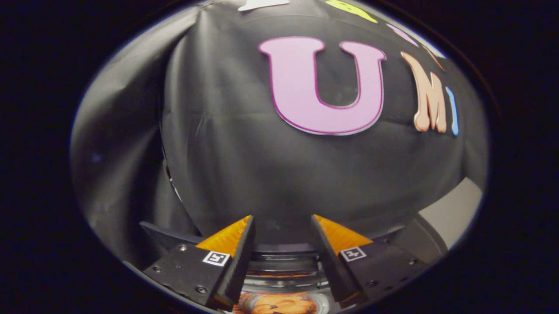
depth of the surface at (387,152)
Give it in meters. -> 0.294 m
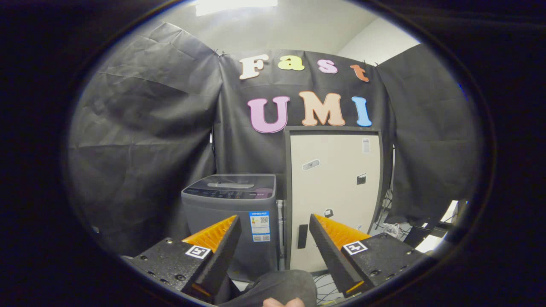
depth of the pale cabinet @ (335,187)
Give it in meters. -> 0.365 m
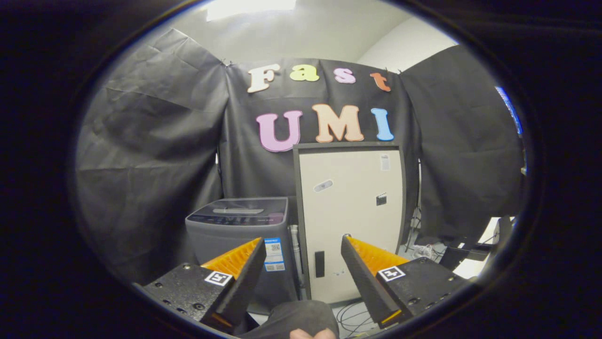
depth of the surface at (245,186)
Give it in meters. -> 0.831 m
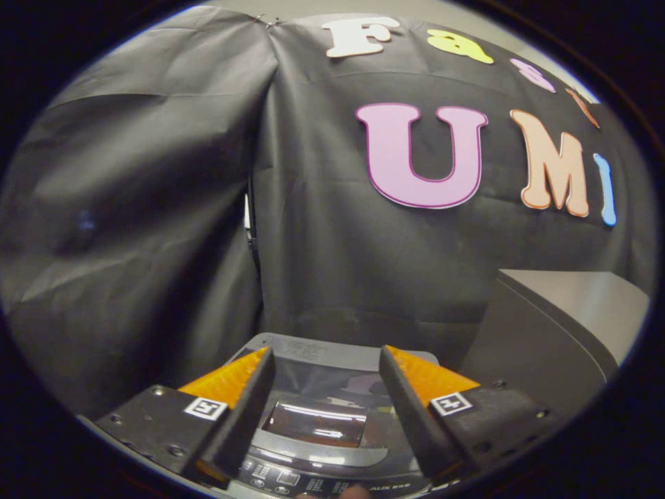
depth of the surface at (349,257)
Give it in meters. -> 0.362 m
